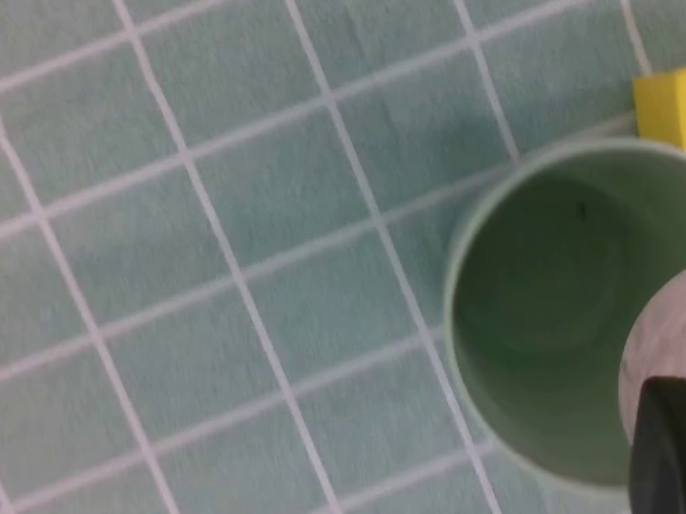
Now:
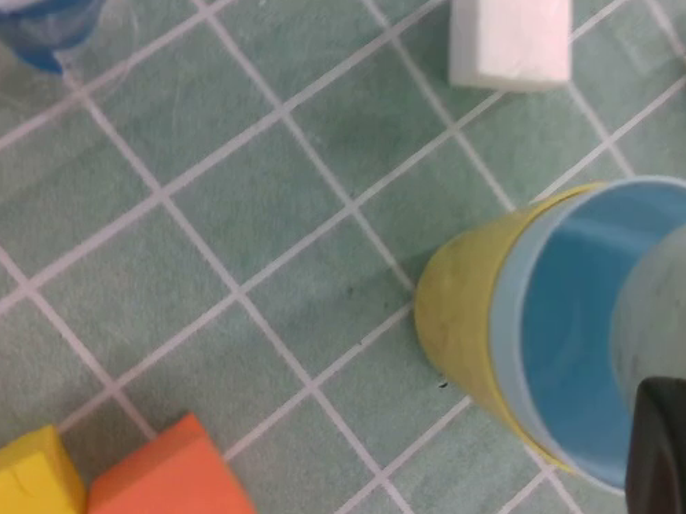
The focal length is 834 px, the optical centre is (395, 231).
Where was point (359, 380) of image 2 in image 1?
out of view
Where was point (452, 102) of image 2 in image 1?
out of view
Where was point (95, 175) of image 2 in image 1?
out of view
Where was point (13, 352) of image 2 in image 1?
out of view
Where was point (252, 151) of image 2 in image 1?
out of view
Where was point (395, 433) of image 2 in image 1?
out of view
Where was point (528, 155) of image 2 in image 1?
out of view
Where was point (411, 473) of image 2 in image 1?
out of view
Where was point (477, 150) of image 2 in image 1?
out of view
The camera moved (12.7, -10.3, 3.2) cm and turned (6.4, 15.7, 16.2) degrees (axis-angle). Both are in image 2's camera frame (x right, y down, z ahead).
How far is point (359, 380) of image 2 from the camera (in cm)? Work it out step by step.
Match in image 1: out of view, so can't triangulate
Estimated depth ≈ 29.6 cm
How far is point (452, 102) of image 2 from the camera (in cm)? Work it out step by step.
Match in image 1: out of view, so can't triangulate
Estimated depth ≈ 31.6 cm
